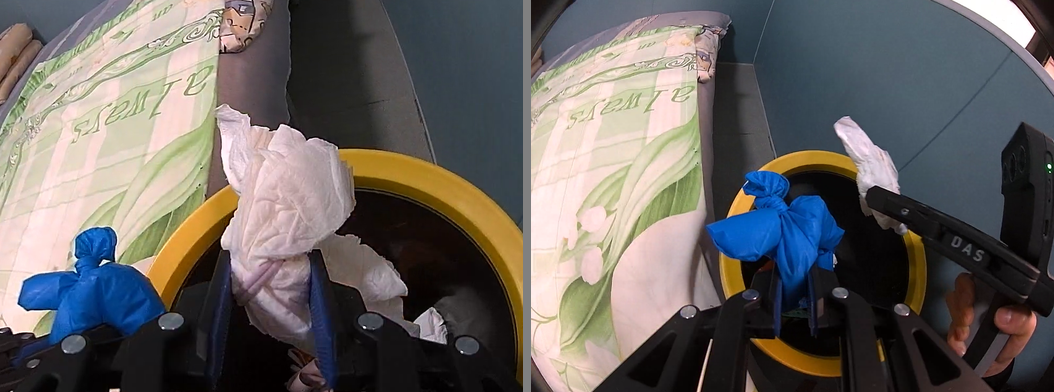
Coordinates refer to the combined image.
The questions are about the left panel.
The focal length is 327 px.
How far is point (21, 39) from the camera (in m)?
1.542
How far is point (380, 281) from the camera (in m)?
0.143
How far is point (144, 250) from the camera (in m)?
0.338
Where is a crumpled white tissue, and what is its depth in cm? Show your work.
Location: (293, 202)
Opposite edges: (221, 240), (355, 203)
Size in the image = √((355 − 221)² + (240 − 203)²) = 139 px
Physical size ≈ 5.2 cm
Depth = focal length × physical size / size in the image = 327 × 5.2 / 139 = 12.2 cm
